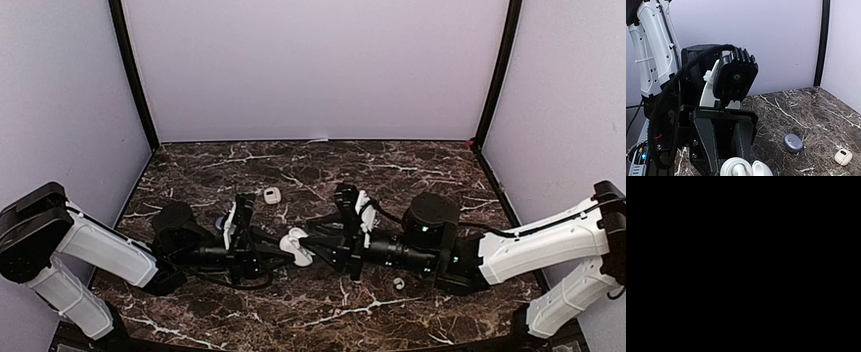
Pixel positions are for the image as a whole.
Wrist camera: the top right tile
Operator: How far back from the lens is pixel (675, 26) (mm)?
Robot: The estimated depth of pixel (675, 26) from the camera is 550 millimeters.
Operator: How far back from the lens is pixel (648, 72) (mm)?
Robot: The estimated depth of pixel (648, 72) from the camera is 356 millimeters.
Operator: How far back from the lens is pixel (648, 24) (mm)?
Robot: The estimated depth of pixel (648, 24) from the camera is 269 millimeters.
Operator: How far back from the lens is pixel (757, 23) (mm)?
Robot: The estimated depth of pixel (757, 23) from the camera is 644 millimeters.
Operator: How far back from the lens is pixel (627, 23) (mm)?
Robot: The estimated depth of pixel (627, 23) from the camera is 296 millimeters.
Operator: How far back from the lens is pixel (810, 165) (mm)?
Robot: The estimated depth of pixel (810, 165) from the camera is 352 millimeters.
